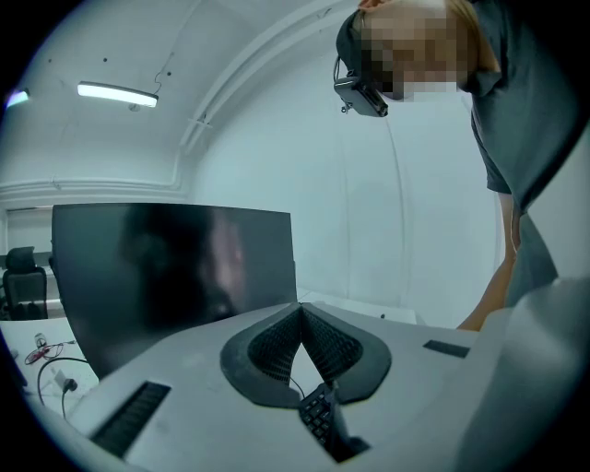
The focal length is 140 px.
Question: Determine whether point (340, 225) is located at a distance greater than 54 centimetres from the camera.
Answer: Yes

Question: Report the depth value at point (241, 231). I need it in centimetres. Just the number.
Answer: 33.3

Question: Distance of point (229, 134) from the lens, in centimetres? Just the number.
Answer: 160.4

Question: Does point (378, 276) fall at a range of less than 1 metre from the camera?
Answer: Yes

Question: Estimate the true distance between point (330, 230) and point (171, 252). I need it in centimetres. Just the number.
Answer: 72.4

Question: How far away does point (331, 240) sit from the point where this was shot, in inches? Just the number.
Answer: 30.9

